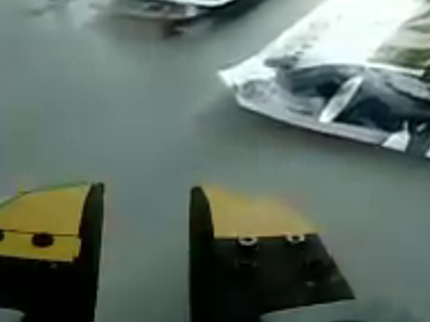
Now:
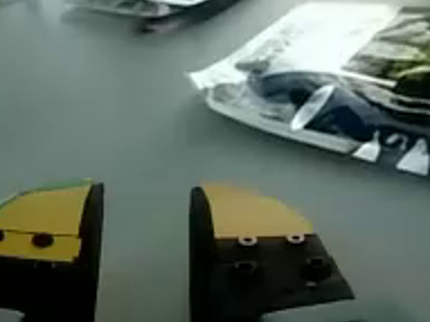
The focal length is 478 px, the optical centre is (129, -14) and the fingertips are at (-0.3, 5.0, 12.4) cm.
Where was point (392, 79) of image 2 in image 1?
[420, 68]
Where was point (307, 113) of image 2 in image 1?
[336, 106]
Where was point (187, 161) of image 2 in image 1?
[217, 158]
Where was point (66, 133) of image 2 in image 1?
[98, 137]
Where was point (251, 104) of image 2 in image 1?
[280, 100]
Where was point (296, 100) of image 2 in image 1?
[324, 93]
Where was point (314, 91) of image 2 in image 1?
[342, 83]
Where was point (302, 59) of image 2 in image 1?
[330, 53]
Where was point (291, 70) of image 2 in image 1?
[320, 64]
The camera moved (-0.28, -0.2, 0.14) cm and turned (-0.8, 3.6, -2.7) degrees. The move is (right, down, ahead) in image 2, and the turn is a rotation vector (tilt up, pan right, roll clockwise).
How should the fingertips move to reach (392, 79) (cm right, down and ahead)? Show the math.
Same point in image 1: (420, 68)
Lens distortion: too large to triangulate
Estimated depth ≈ 17.5 cm
Right of the camera ≈ 11.0 cm
Down from the camera ≈ 3.9 cm
From the fingertips = (right, down, depth) - fingertips = (11.0, 3.9, 17.5) - (-0.3, 5.0, 12.4) = (11.3, -1.1, 5.1) cm
Would closing now pinch that exact spot? no
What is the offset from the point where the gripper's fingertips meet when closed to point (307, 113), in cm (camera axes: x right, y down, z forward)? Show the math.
Same point in image 1: (336, 106)
Lens distortion: too large to triangulate
Estimated depth ≈ 17.9 cm
Right of the camera ≈ 7.2 cm
Down from the camera ≈ 5.2 cm
From the fingertips = (right, down, depth) - fingertips = (7.2, 5.2, 17.9) - (-0.3, 5.0, 12.4) = (7.5, 0.2, 5.5) cm
Would closing now pinch that exact spot? no
